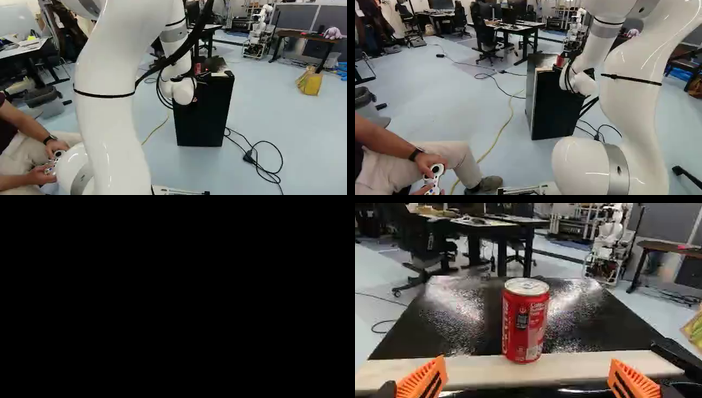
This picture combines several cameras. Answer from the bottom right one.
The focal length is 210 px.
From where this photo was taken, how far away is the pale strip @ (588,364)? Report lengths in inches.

About 11.6 inches.

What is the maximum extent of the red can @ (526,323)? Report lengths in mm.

About 113 millimetres.

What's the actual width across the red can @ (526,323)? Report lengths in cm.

About 5.6 centimetres.

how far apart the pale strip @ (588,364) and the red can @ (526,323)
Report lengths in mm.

About 116 millimetres.

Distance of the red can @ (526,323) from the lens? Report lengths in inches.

About 9.9 inches.

